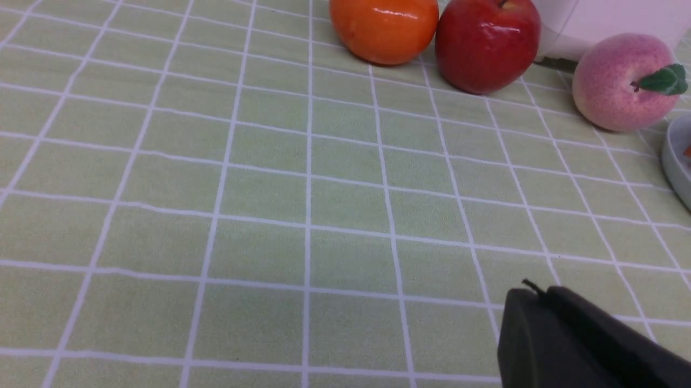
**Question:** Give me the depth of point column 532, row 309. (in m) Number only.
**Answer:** 0.103

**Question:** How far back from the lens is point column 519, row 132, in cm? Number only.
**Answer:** 36.4

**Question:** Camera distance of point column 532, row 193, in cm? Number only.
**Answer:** 31.7

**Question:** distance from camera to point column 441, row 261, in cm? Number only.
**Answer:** 25.8

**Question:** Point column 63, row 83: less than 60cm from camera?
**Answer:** yes

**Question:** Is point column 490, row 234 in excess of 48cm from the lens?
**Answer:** no

